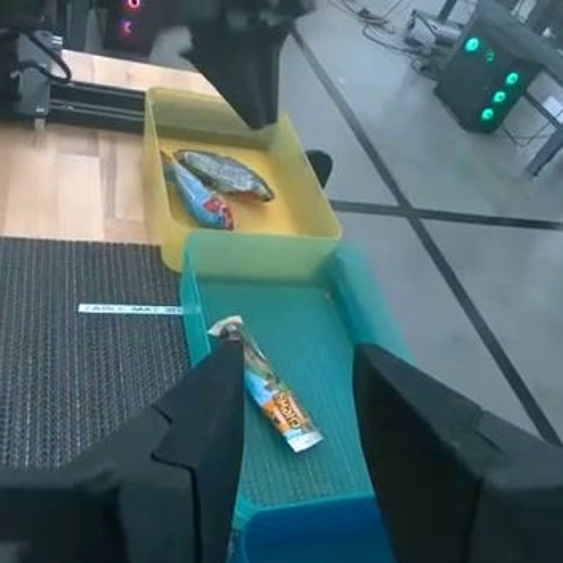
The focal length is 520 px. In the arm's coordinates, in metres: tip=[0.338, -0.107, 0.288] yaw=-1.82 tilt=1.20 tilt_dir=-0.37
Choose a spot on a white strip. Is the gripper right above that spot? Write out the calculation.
White strip: pixel (104, 310)
Spot straight below the gripper: below the image
Offset right in the image ≈ -0.068 m
Offset up in the image ≈ 0.260 m
Image right, in the arm's axes = (cos(yaw), sin(yaw)) = (cos(-1.82), sin(-1.82)) = (-0.247, -0.969)
Image up, in the arm's axes = (-sin(yaw), cos(yaw)) = (0.969, -0.247)
Move = offset right × image right + offset up × image up = -0.068 × (-0.247, -0.969) + 0.260 × (0.969, -0.247) = (0.269, 0.002) m
New position = tip + move = (0.338, -0.107) + (0.269, 0.002) = (0.607, -0.105) m
Distance to move = √(0.269² + 0.002²) = 0.269 m
Lined up (within 0.02 m)? 0.269 ≥ 0.02, so no
